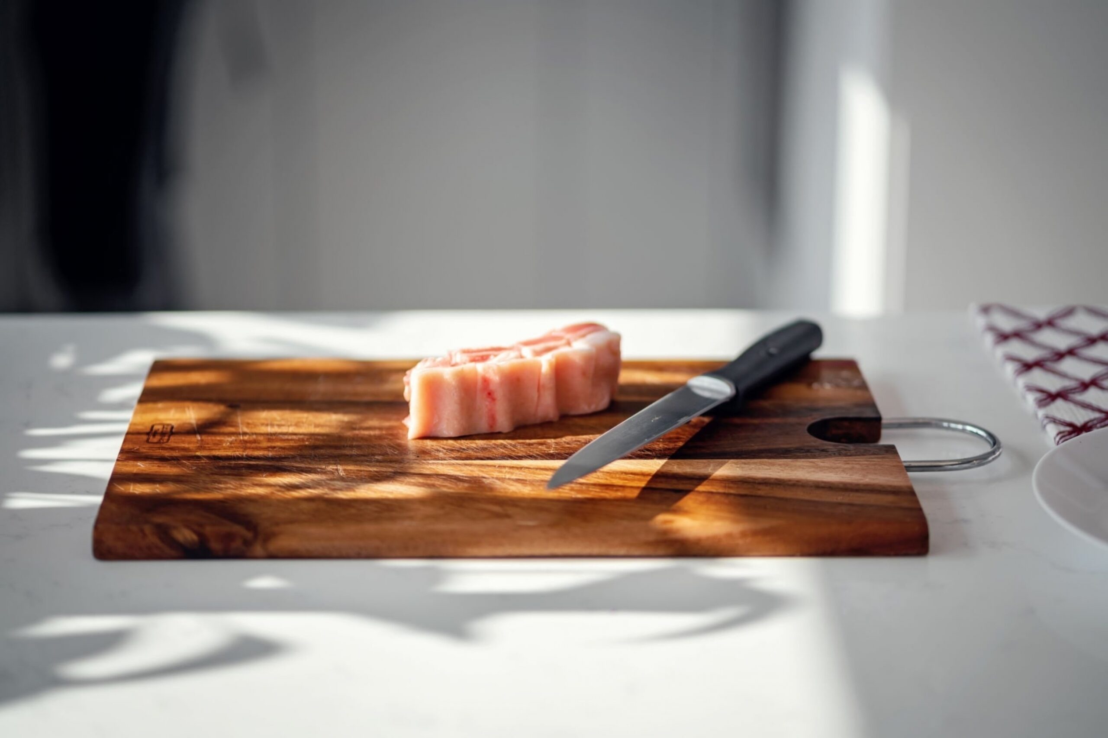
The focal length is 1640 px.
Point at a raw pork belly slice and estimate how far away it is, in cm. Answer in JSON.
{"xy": [513, 382], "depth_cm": 88.8}
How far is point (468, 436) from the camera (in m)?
0.886
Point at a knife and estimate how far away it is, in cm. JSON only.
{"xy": [697, 398], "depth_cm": 89.5}
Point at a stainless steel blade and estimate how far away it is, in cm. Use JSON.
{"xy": [646, 426], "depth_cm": 85.6}
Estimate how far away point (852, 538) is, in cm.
78.4
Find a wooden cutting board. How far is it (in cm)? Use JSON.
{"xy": [492, 485], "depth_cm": 82.2}
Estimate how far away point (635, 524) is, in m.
0.787
